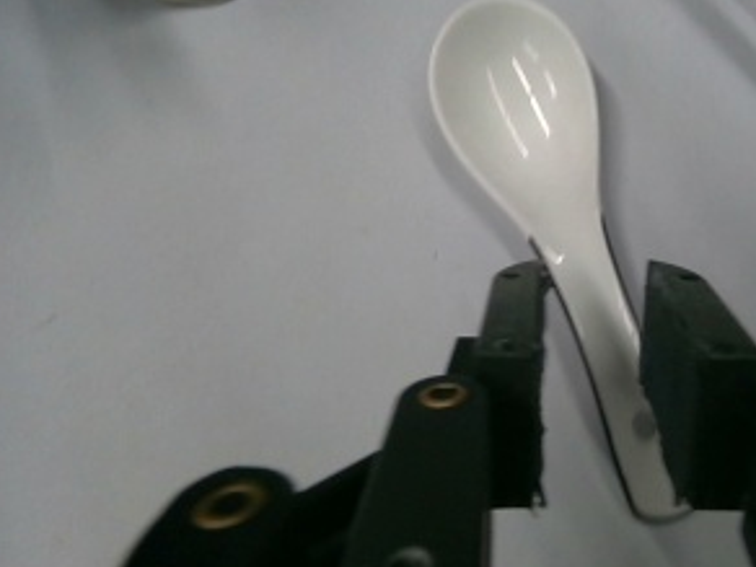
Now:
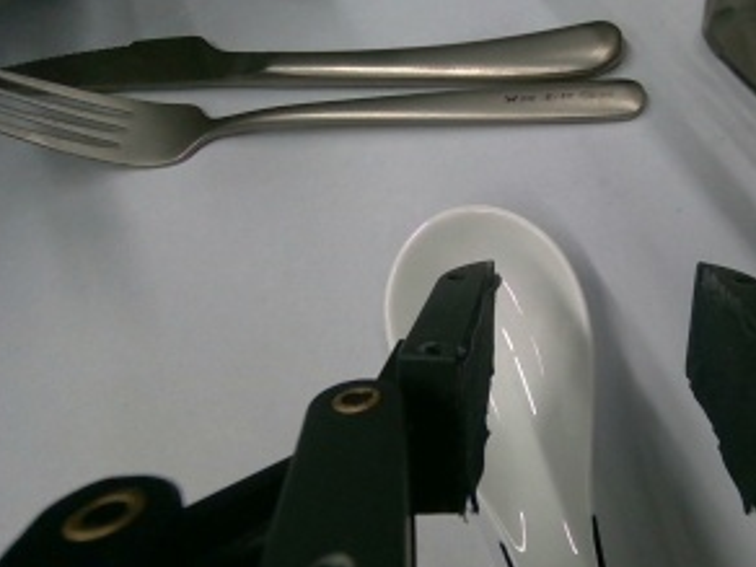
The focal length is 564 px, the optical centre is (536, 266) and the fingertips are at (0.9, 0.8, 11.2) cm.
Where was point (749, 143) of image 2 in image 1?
out of view
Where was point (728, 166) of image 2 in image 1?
out of view
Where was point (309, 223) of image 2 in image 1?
[348, 44]
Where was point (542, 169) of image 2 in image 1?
out of view
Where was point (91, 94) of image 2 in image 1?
out of view
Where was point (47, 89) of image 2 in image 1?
out of view
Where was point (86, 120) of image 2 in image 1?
out of view
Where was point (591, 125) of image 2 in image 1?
out of view
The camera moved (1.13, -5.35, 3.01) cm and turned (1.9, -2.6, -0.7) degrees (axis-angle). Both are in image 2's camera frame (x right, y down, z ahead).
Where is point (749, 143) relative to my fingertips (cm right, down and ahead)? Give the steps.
Same point in image 1: out of view, so can't triangulate
Depth ~ 14.5 cm
Right of the camera = (x - centre x) * depth / focal length = (749 - 536) * 14.5 / 564 = 5.5 cm
Down from the camera = (y - centre y) * depth / focal length = (143 - 266) * 14.5 / 564 = -3.2 cm
Offset = (right, down, depth) - fingertips = (5.5, -3.2, 14.5) - (0.9, 0.8, 11.2) = (4.6, -4.0, 3.3) cm
Between the fingers? no
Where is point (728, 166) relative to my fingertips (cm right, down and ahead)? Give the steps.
Same point in image 1: out of view, so can't triangulate
Depth ~ 14.3 cm
Right of the camera = (x - centre x) * depth / focal length = (728 - 536) * 14.3 / 564 = 4.9 cm
Down from the camera = (y - centre y) * depth / focal length = (166 - 266) * 14.3 / 564 = -2.5 cm
Offset = (right, down, depth) - fingertips = (4.9, -2.5, 14.3) - (0.9, 0.8, 11.2) = (4.0, -3.3, 3.1) cm
Between the fingers? no
